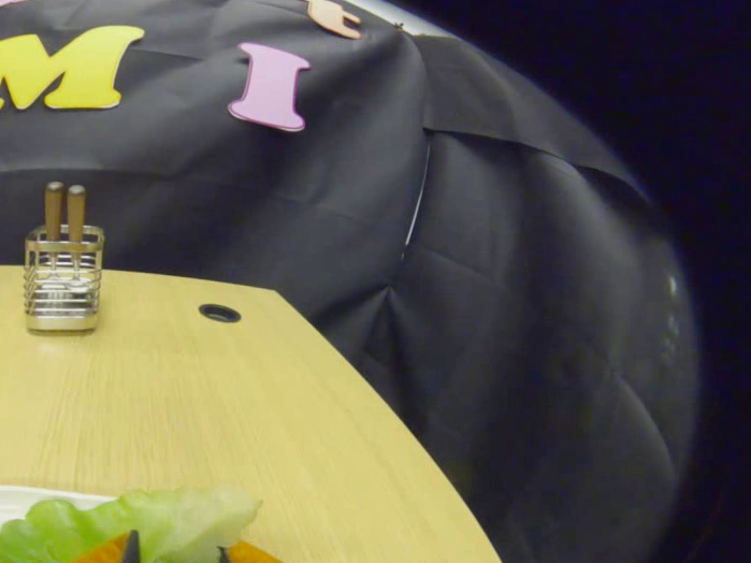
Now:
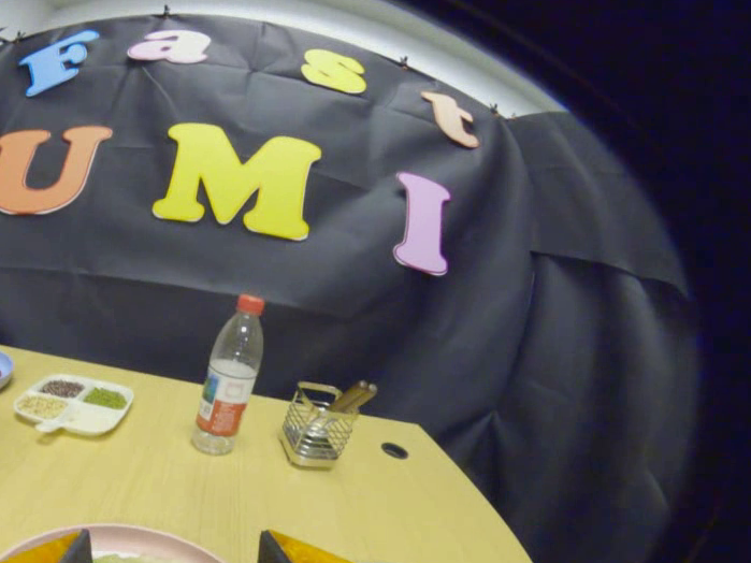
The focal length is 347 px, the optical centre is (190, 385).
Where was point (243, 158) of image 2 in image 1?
[52, 52]
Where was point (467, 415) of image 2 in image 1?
[354, 289]
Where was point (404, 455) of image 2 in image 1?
[233, 318]
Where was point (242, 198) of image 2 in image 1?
[45, 83]
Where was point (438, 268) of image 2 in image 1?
[291, 124]
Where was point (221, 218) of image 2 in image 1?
[21, 104]
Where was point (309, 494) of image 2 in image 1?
[22, 371]
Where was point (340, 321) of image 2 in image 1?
[157, 182]
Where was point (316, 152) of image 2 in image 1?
[138, 32]
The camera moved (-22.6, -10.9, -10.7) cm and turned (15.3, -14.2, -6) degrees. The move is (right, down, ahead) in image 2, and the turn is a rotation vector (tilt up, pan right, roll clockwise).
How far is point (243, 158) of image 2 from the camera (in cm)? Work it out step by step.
In image 1: (52, 52)
Lens distortion: too large to triangulate
Estimated depth ≈ 62.5 cm
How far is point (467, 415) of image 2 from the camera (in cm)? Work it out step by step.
In image 1: (354, 289)
Lens distortion: too large to triangulate
Estimated depth ≈ 73.2 cm
